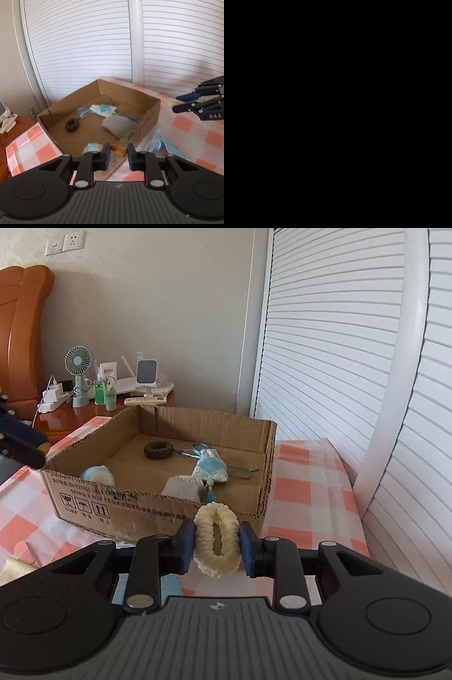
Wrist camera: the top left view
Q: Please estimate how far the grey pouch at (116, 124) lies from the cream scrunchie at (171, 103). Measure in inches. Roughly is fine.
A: Approximately 6 in
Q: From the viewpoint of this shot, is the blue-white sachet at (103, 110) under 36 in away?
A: Yes
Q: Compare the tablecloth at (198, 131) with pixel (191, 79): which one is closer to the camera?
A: The tablecloth at (198, 131)
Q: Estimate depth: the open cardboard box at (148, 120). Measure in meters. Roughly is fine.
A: Approximately 0.29 m
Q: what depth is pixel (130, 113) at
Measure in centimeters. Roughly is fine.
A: Approximately 38 cm
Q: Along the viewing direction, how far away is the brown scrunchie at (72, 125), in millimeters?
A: Approximately 351 mm
